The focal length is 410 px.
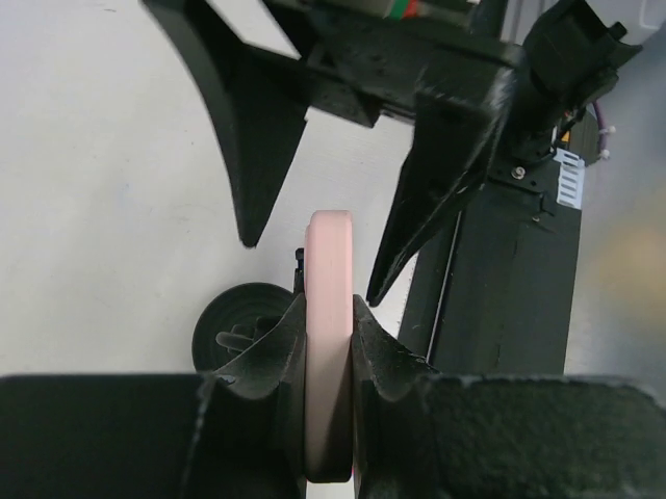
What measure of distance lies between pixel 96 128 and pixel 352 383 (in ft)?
1.40

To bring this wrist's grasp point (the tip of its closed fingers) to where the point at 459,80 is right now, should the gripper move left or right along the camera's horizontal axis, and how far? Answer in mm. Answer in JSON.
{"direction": "right", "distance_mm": 36}

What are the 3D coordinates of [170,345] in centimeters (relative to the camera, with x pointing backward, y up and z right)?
(-36.3, -8.0, -14.7)

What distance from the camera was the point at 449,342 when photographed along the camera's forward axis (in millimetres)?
395

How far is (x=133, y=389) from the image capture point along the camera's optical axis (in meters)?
0.03

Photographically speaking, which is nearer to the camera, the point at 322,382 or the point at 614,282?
the point at 322,382

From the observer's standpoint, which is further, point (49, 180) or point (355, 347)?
point (49, 180)

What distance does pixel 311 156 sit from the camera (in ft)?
1.43

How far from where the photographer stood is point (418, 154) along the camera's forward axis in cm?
14.0

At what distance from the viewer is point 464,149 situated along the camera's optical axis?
0.425ft

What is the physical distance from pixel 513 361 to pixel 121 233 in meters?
0.40

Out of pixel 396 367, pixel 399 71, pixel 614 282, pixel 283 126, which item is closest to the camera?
pixel 396 367

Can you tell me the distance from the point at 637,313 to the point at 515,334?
14.6 cm

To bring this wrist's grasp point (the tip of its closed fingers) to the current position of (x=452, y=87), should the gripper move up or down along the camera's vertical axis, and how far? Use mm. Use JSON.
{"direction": "up", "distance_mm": 64}

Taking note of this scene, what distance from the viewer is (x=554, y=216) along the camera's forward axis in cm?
44.7

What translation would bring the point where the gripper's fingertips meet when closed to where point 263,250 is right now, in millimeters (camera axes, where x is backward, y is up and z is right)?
(-251, 23, -68)

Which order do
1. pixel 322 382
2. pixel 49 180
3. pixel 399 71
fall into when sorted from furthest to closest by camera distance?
pixel 49 180 → pixel 399 71 → pixel 322 382

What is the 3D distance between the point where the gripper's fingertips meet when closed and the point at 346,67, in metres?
0.09

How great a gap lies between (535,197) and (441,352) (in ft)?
0.68

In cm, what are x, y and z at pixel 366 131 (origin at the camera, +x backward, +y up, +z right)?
(-45.5, 13.9, 3.5)

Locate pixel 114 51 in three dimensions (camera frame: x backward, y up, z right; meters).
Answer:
(-0.443, 0.225, -0.242)

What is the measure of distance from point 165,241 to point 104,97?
177 mm

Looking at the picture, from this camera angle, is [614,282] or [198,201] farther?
[614,282]

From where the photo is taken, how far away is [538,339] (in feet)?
1.33

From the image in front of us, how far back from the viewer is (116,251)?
0.38m

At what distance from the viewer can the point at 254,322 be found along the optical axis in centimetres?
37.4
